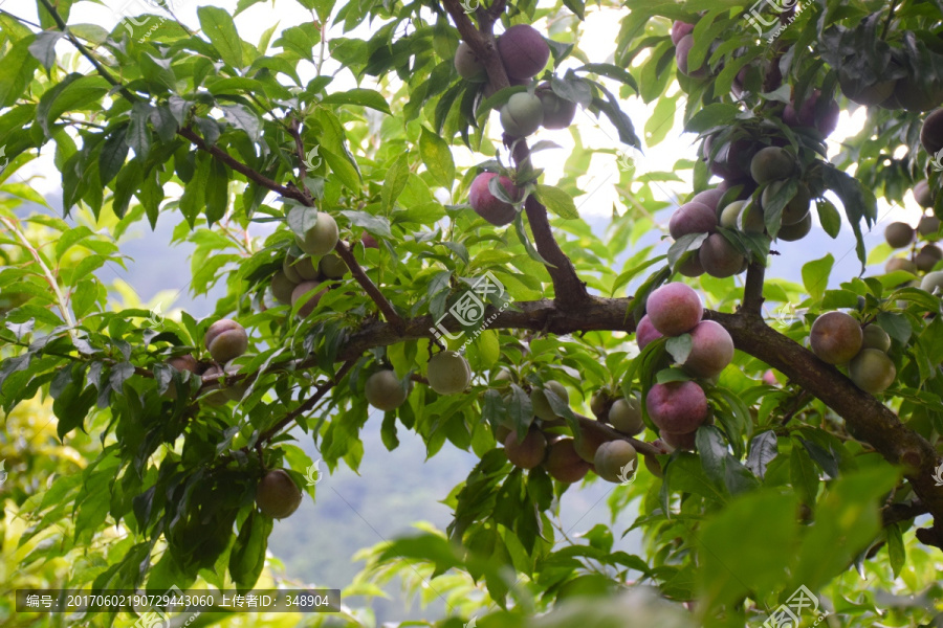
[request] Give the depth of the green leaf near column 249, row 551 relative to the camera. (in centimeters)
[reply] Estimated at 97.3 centimeters.
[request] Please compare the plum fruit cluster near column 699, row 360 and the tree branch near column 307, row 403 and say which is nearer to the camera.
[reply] That's the plum fruit cluster.
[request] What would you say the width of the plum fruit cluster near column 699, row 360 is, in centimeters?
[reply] 6.9 centimeters or so.
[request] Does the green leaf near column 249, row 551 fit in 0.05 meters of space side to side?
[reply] yes
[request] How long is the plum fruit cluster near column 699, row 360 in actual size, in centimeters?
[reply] I'd say 12.4 centimeters.
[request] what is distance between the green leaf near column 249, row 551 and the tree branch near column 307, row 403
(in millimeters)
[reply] approx 165 millimeters
